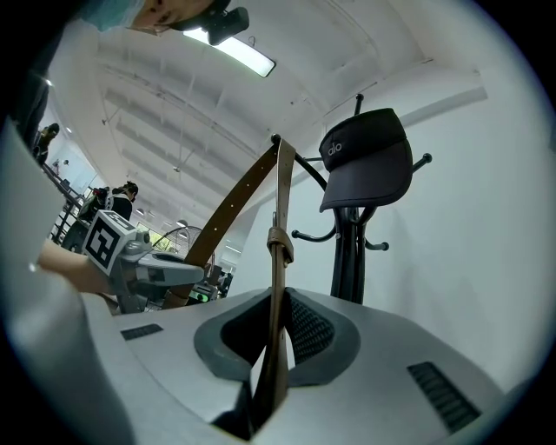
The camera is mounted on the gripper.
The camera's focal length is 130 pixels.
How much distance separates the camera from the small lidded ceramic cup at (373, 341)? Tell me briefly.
No small lidded ceramic cup in view, so I can't say.
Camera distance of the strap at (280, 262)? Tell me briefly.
The range from the camera to the strap at (280, 262) is 0.103 metres.
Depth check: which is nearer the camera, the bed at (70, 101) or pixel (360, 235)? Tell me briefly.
The camera can't see the bed from here.
